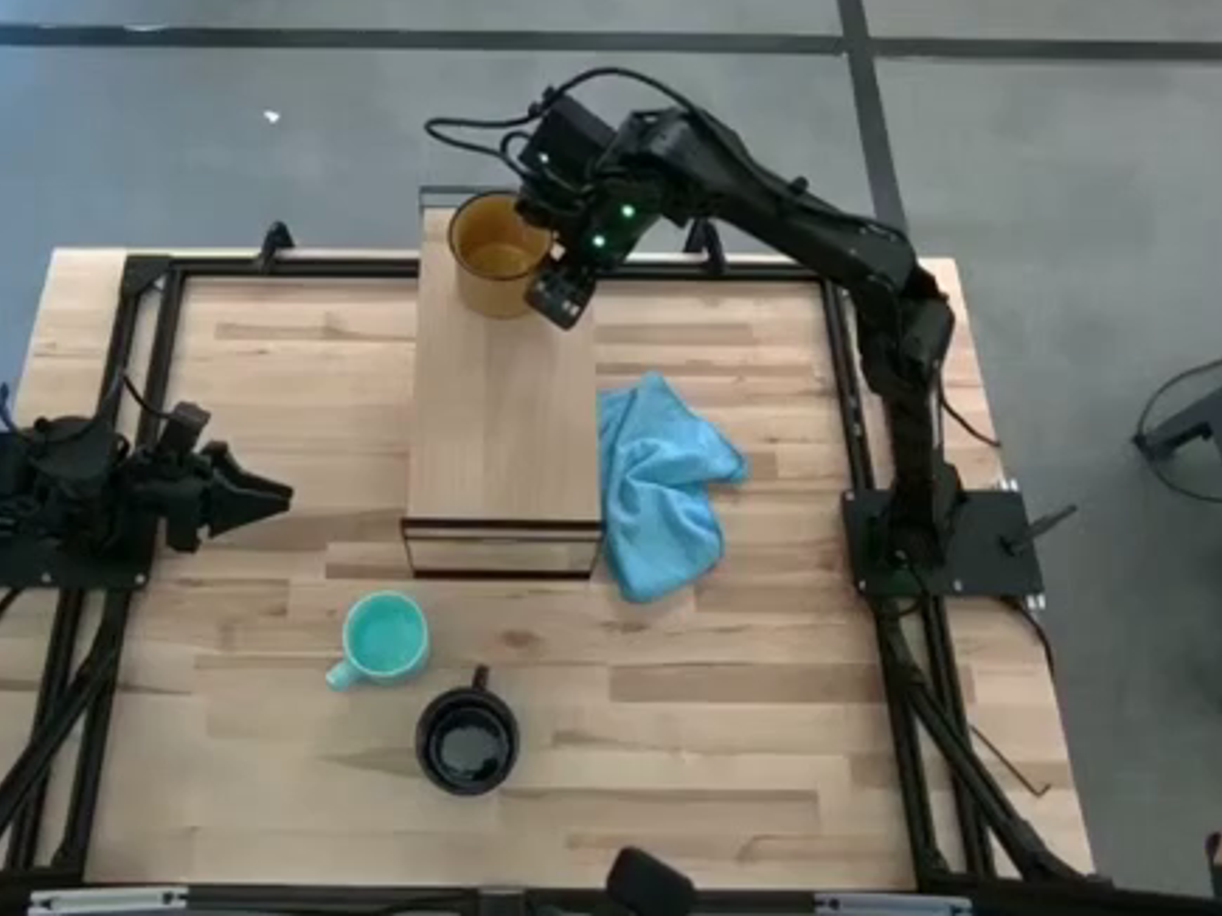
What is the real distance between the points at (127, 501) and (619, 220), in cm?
52.0
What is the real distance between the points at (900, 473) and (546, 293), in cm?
39.4
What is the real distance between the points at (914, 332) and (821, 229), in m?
0.123
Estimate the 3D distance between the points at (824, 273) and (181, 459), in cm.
59.0
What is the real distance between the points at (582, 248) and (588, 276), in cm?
3.2
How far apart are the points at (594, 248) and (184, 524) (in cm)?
44.3
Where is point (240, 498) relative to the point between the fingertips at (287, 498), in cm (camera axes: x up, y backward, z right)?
0.4, 4.0, -3.7
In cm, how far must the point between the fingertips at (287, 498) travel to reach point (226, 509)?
6.4
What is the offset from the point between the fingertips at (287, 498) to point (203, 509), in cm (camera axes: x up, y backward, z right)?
-0.4, 6.1, -6.5
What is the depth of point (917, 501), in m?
0.892
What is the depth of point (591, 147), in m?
0.745
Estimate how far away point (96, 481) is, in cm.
79.3
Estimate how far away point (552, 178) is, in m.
0.837
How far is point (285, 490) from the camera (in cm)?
90.4
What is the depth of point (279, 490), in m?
0.904
